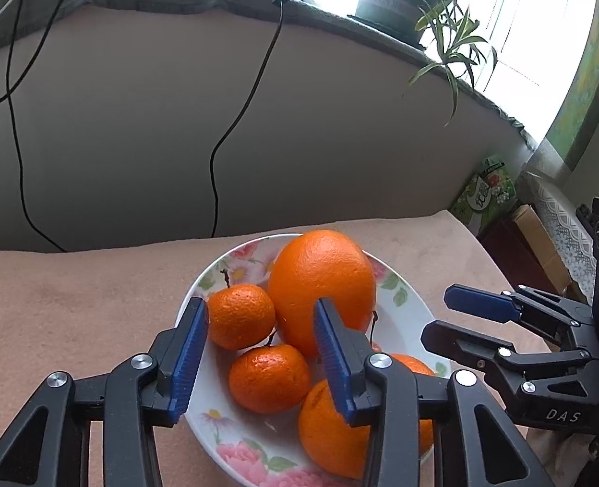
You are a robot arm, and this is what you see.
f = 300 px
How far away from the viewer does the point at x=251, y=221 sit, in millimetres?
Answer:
About 438 mm.
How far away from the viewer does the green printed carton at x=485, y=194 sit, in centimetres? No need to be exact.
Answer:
About 67 cm.
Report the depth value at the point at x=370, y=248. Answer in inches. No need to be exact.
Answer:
About 11 in.
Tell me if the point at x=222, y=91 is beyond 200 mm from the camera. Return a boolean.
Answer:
True
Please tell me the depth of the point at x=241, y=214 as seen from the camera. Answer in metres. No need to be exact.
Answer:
About 0.42 m.
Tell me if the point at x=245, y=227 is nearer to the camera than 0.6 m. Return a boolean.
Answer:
True
